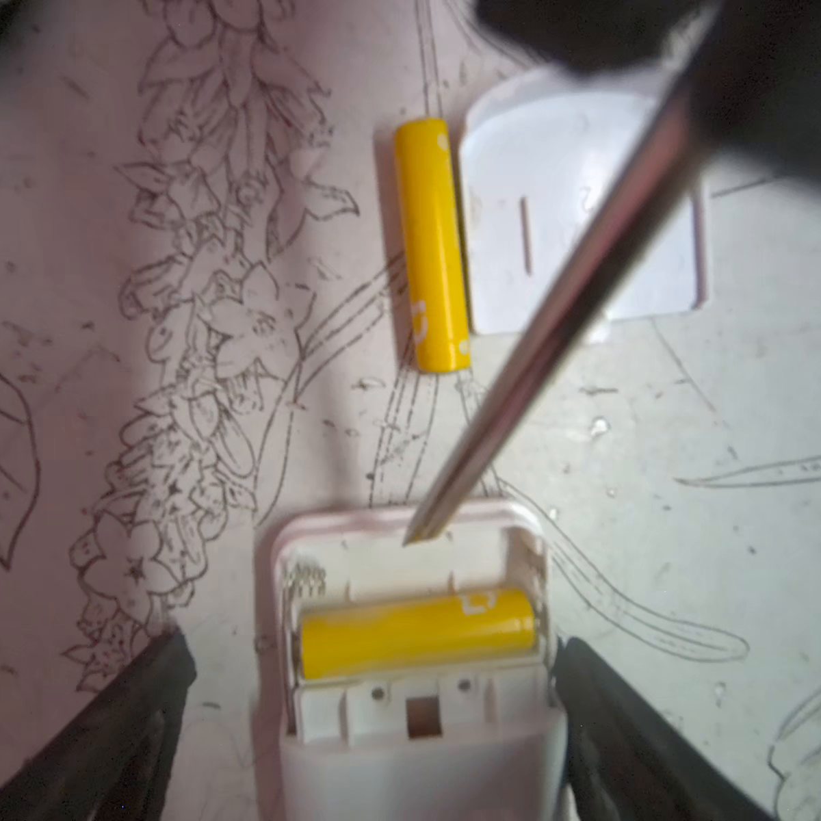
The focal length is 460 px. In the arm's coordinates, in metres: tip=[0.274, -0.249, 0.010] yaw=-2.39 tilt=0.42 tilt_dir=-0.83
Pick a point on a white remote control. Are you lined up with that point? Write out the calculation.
White remote control: at (410, 752)
Where the gripper would land: (363, 668)
Error right in the image ~ 0.009 m
Error up in the image ~ -0.008 m
Image right, in the arm's axes = (cos(yaw), sin(yaw)) = (cos(-2.39), sin(-2.39)) = (-0.731, -0.683)
Image up, in the arm's axes = (-sin(yaw), cos(yaw)) = (0.683, -0.731)
Move = error right * image right + error up * image up = 0.009 * (-0.731, -0.683) + (-0.008) * (0.683, -0.731) = (-0.012, 0.000) m
New position = tip + move = (0.274, -0.249) + (-0.012, 0.000) = (0.262, -0.249) m
Distance to move = sqrt((-0.012)**2 + 0.000**2) = 0.012 m
Lined up (within 0.02 m)? 0.012 < 0.02, so yes
